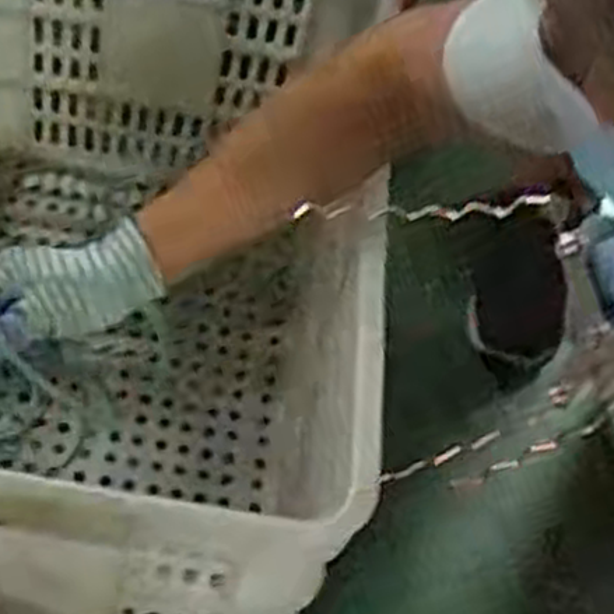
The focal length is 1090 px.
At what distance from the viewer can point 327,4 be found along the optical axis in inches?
38.50

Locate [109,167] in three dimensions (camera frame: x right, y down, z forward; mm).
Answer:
(-208, -146, 1153)

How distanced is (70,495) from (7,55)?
66.8 cm

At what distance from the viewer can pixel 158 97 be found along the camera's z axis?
1116mm

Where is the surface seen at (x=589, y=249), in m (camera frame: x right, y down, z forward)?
(0.106, -0.020, 0.442)

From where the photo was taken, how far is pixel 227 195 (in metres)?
0.762

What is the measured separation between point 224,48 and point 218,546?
583 mm

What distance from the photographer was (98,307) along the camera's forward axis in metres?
0.715

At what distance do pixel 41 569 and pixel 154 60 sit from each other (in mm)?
590

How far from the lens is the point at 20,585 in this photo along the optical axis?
676mm

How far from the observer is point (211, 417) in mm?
964

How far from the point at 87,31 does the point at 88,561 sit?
0.618 m

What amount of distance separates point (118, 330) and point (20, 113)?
1.591 ft

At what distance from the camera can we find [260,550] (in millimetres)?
592

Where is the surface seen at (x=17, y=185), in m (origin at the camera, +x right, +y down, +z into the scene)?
(-0.301, -0.127, 1.130)

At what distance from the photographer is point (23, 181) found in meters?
1.136

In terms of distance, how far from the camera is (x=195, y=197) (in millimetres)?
735

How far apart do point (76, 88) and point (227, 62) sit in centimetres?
16.9
